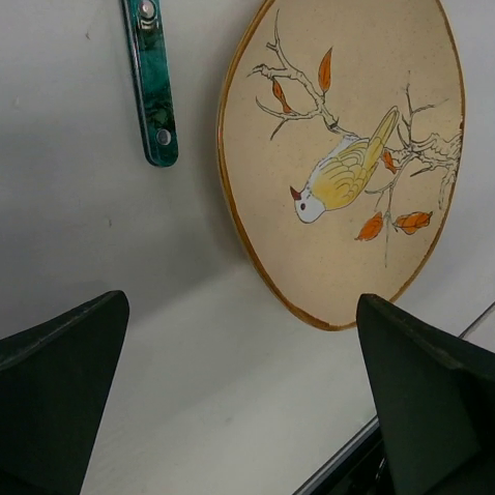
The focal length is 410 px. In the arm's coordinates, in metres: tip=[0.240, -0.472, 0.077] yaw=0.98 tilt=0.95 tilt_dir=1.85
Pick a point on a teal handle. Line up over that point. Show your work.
Teal handle: pixel (144, 25)
Going straight down, the gripper lands at: (174, 276)
Error right in the image ≈ -0.014 m
Error up in the image ≈ 0.099 m
Image right, in the arm's axes = (cos(yaw), sin(yaw)) = (cos(0.98), sin(0.98)) = (0.557, 0.830)
Image up, in the arm's axes = (-sin(yaw), cos(yaw)) = (-0.830, 0.557)
Move = error right × image right + error up × image up = -0.014 × (0.557, 0.830) + 0.099 × (-0.830, 0.557) = (-0.090, 0.044) m
Goal = tip + move = (0.240, -0.472) + (-0.090, 0.044) = (0.150, -0.428) m
Length of the move = √((-0.090)² + 0.044²) = 0.100 m
Lined up before the move (within 0.02 m)? 0.100 ≥ 0.02, so no
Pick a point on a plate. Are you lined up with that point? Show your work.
Plate: pixel (340, 123)
Going straight down, the gripper lands at: (174, 276)
Error right in the image ≈ 0.098 m
Error up in the image ≈ 0.072 m
Image right, in the arm's axes = (cos(yaw), sin(yaw)) = (cos(0.98), sin(0.98)) = (0.557, 0.830)
Image up, in the arm's axes = (-sin(yaw), cos(yaw)) = (-0.830, 0.557)
Move = error right × image right + error up × image up = 0.098 × (0.557, 0.830) + 0.072 × (-0.830, 0.557) = (-0.005, 0.121) m
Goal = tip + move = (0.240, -0.472) + (-0.005, 0.121) = (0.235, -0.351) m
Length of the move = √((-0.005)² + 0.121²) = 0.121 m
Lined up (within 0.02 m)? 0.121 ≥ 0.02, so no
